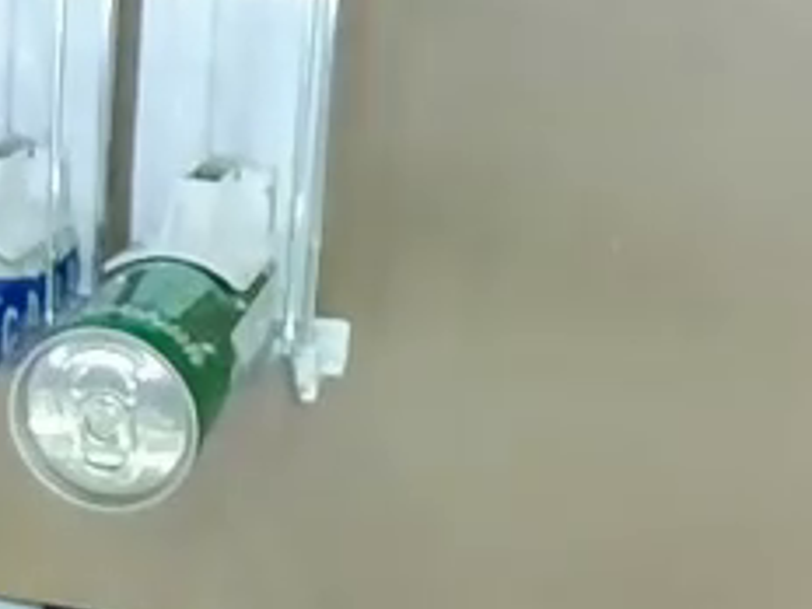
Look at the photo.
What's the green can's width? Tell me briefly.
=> For the green can, the width is 1.8 inches.
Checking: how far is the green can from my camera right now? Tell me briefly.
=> The range from the camera to the green can is 12.9 inches.
